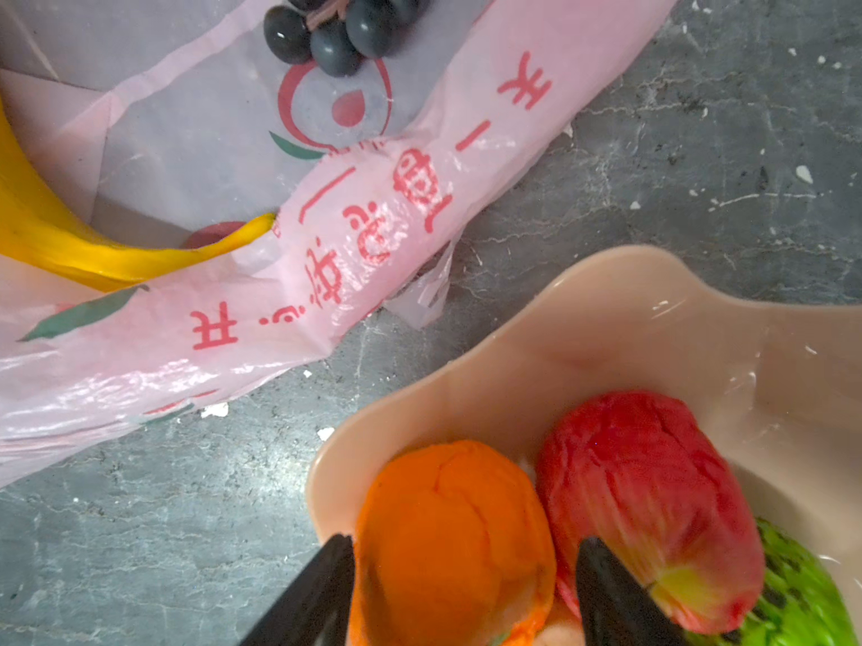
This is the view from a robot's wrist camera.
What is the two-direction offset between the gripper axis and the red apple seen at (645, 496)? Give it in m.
Move the gripper 0.050 meters right and 0.005 meters up.

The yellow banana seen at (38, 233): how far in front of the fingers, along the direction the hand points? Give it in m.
Approximately 0.084 meters.

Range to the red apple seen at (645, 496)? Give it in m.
Estimated at 0.102 meters.

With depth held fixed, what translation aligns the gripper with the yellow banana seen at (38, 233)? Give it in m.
Move 0.159 meters left and 0.057 meters up to align with the yellow banana seen at (38, 233).

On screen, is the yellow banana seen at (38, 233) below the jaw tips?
No.

